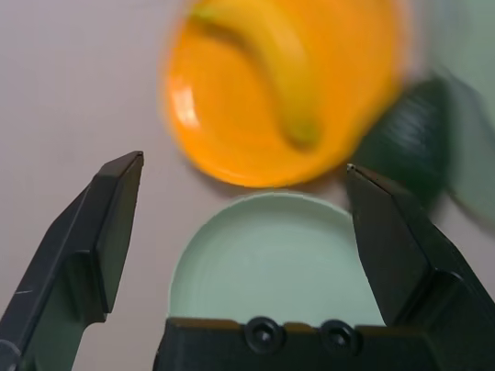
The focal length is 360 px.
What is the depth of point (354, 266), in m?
0.231
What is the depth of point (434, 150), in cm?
21.5
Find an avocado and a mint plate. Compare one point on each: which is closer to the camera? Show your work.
Avocado: pixel (408, 140), depth ≈ 22.1 cm
Mint plate: pixel (271, 252), depth ≈ 26.3 cm
Compare the depths: 22.1 < 26.3
Closer: avocado
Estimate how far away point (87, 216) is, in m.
0.089
